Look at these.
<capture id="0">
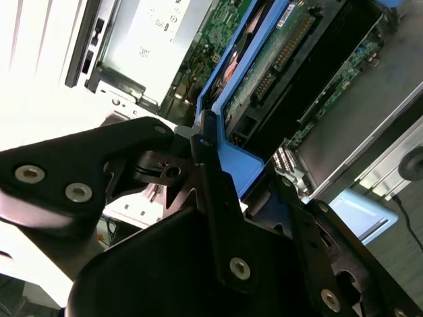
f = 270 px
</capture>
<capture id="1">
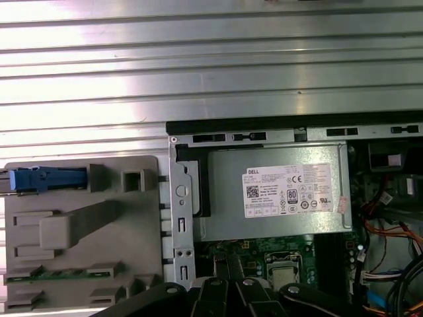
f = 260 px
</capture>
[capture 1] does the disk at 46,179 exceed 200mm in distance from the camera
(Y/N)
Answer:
Y
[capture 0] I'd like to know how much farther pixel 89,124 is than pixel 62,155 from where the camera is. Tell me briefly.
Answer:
Roughly 427mm.
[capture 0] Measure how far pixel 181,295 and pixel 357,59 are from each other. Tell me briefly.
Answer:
About 457mm apart.
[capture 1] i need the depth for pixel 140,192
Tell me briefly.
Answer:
That's 374mm.
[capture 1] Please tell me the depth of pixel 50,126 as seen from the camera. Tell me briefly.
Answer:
Pixel 50,126 sits about 380mm away.
